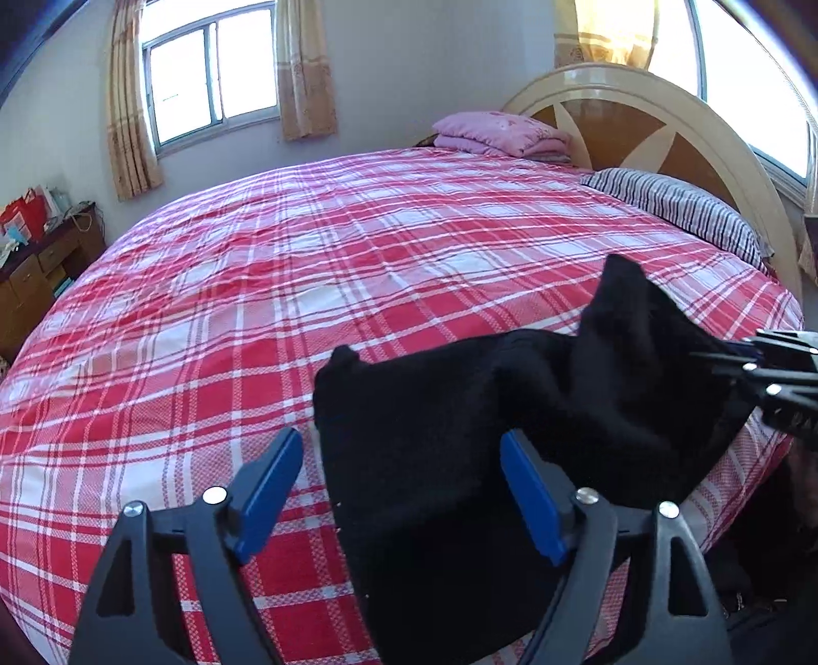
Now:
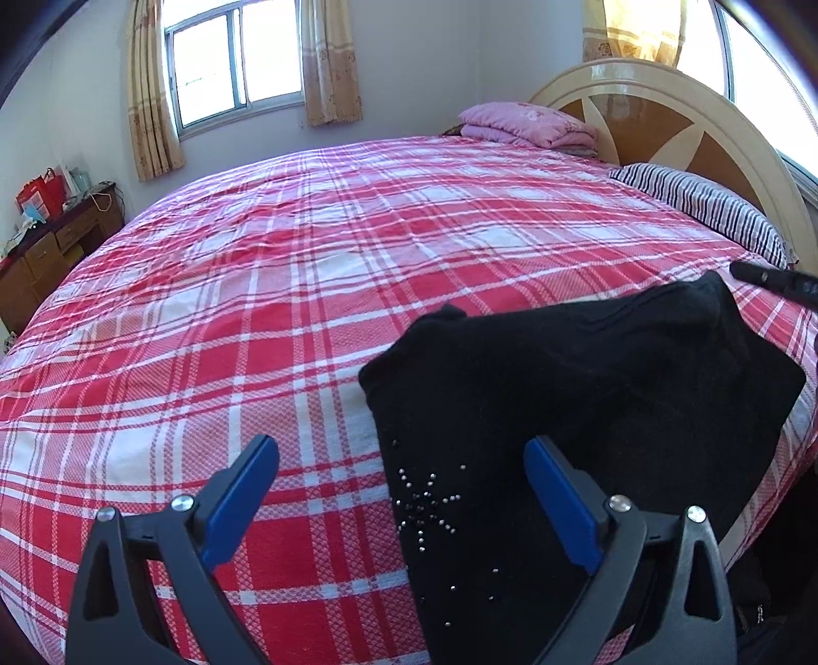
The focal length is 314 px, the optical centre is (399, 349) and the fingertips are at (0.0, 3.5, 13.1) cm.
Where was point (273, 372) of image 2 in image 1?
[266, 407]
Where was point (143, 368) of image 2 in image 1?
[144, 404]
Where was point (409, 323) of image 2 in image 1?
[384, 355]
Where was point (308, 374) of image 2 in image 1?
[297, 408]
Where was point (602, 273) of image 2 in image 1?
[565, 293]
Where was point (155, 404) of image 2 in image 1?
[160, 438]
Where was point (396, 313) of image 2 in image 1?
[372, 346]
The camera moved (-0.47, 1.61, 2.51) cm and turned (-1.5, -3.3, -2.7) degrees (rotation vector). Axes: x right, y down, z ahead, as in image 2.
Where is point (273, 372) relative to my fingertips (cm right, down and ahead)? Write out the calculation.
In image 1: (266, 407)
Lens distortion: too large to triangulate
Depth by eye ~ 18.1 cm
Right of the camera ~ -7.7 cm
Down from the camera ~ 1.4 cm
Offset = (right, down, depth) - fingertips = (-7.7, 1.4, 18.1) - (0.0, 3.5, 13.1) = (-7.7, -2.1, 5.0) cm
Between the fingers? no
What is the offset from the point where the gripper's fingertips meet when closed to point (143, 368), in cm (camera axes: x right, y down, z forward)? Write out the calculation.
In image 1: (144, 404)
Lens distortion: too large to triangulate
Depth by eye ~ 18.1 cm
Right of the camera ~ -19.7 cm
Down from the camera ~ 1.4 cm
Offset = (right, down, depth) - fingertips = (-19.7, 1.4, 18.1) - (0.0, 3.5, 13.1) = (-19.7, -2.1, 5.0) cm
Between the fingers? no
